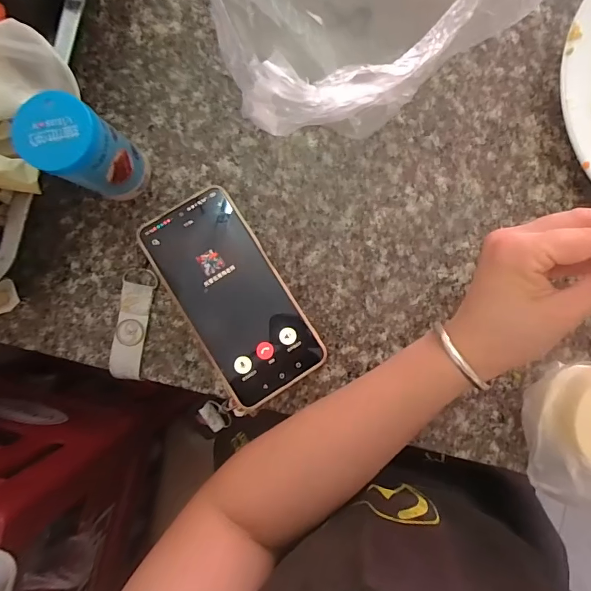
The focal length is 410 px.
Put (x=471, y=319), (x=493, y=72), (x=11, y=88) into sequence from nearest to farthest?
(x=471, y=319), (x=11, y=88), (x=493, y=72)

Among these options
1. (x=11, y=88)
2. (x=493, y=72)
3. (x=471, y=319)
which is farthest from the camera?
(x=493, y=72)

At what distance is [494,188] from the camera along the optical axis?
12.52 inches

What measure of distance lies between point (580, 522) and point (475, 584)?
108.2cm

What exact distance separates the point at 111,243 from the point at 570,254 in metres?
0.33

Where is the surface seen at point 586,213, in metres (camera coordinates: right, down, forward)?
(0.164, -0.046, 0.222)

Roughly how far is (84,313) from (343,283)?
213 millimetres

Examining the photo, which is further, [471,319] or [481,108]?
[481,108]

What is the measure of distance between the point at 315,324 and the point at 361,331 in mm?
37

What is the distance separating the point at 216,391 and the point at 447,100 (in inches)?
11.79

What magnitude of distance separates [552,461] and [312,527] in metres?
0.17

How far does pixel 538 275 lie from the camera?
0.725ft

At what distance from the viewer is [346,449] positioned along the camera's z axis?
284 millimetres

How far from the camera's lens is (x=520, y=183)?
317 millimetres

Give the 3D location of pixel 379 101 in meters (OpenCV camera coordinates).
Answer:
(0.036, -0.083, 0.172)

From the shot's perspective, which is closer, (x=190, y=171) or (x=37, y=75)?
(x=37, y=75)

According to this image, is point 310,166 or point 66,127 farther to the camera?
point 310,166

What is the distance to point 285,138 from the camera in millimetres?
331

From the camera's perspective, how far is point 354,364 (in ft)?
1.08

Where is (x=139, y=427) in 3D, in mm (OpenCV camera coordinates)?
(-206, 174, 563)

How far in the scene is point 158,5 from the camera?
0.34 m

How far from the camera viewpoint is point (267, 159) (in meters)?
0.33

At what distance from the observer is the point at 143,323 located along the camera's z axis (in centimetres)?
33.9
